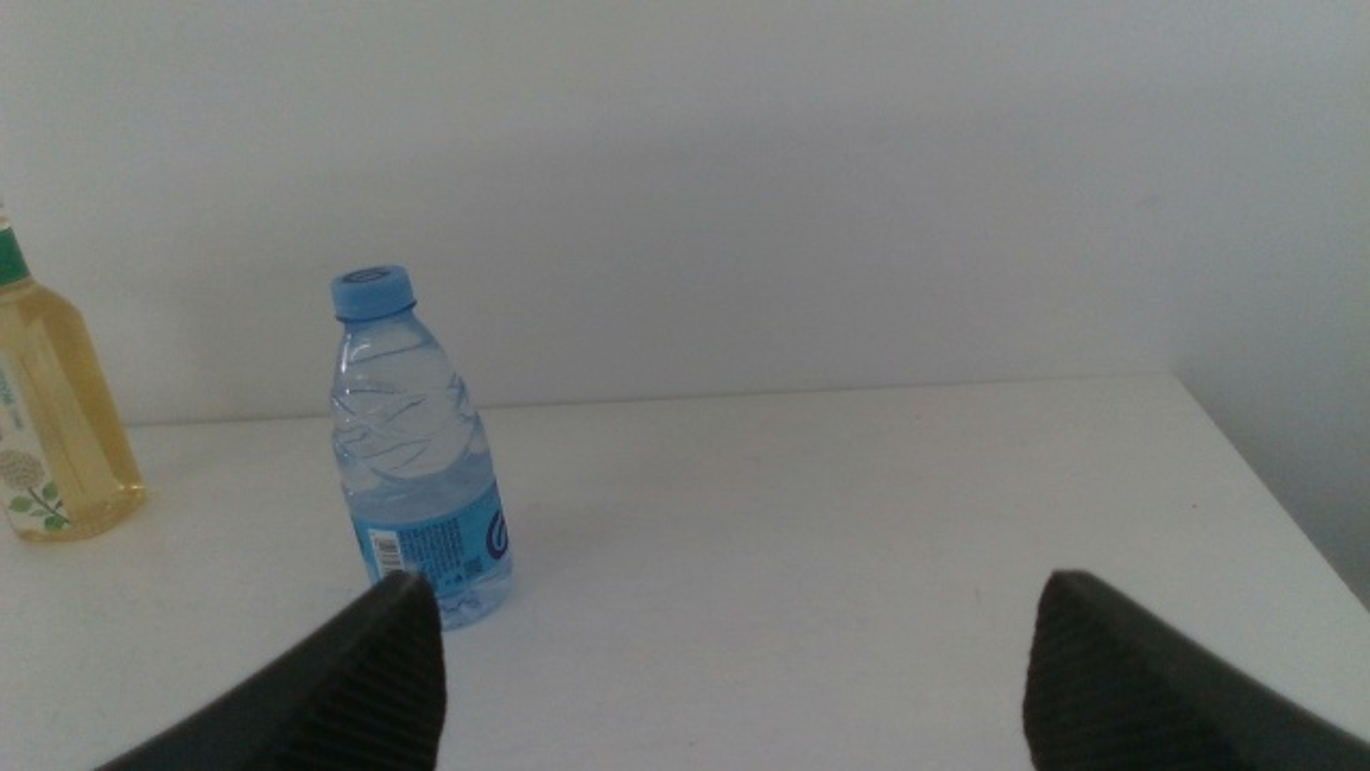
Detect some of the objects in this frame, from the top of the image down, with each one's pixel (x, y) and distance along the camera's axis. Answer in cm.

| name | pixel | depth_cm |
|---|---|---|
| yellow liquid bottle | [69, 470] | 54.6 |
| clear plastic water bottle | [420, 489] | 41.3 |

